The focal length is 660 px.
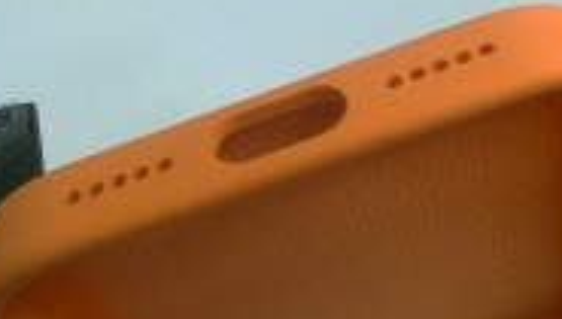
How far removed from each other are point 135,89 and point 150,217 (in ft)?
0.773

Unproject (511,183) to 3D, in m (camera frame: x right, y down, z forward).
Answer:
(0.027, 0.003, 0.077)

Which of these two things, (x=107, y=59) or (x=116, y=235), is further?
(x=107, y=59)

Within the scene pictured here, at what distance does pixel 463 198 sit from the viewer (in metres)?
0.078

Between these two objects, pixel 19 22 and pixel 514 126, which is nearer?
pixel 514 126

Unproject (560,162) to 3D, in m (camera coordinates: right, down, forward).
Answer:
(0.032, 0.000, 0.075)

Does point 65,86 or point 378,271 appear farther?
point 65,86

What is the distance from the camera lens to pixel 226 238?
7.7cm

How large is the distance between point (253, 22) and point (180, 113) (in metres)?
0.075

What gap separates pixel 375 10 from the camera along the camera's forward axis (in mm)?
358

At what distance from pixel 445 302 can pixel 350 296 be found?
1.5 cm

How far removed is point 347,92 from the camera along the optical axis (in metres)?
0.063

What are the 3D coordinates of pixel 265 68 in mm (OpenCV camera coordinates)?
(-7, -44, 315)

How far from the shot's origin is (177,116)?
0.286 metres

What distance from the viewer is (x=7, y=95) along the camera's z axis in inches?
10.93

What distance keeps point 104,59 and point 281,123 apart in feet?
0.827

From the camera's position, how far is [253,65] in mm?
314

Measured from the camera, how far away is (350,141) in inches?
2.39

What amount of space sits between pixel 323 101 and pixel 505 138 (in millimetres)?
21

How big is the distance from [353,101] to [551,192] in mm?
32

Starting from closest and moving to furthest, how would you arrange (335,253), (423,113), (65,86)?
(423,113) < (335,253) < (65,86)

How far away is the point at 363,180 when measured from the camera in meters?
0.073

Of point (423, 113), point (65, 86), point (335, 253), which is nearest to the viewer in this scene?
point (423, 113)
